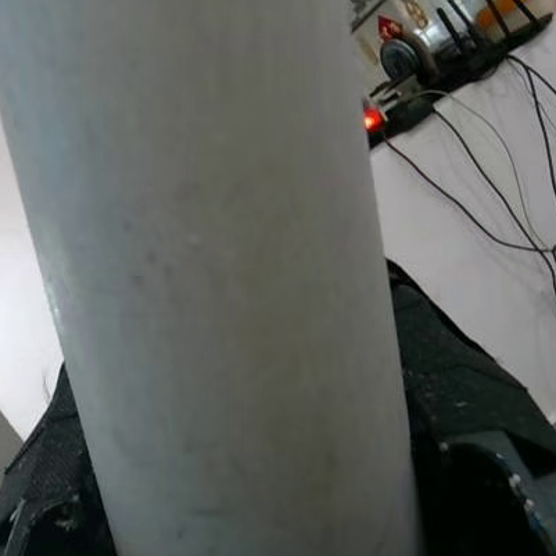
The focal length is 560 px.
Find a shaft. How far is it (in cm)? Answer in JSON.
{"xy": [211, 268], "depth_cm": 5.2}
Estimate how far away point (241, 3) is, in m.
0.054
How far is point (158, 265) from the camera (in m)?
0.052
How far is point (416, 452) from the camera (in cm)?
6.2
